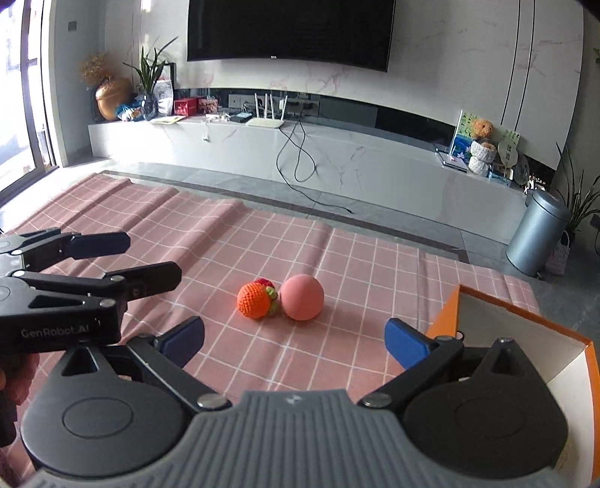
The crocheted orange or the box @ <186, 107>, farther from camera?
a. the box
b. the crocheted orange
a
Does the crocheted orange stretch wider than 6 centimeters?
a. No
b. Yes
a
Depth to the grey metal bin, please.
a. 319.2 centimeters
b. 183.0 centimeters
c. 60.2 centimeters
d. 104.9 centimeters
d
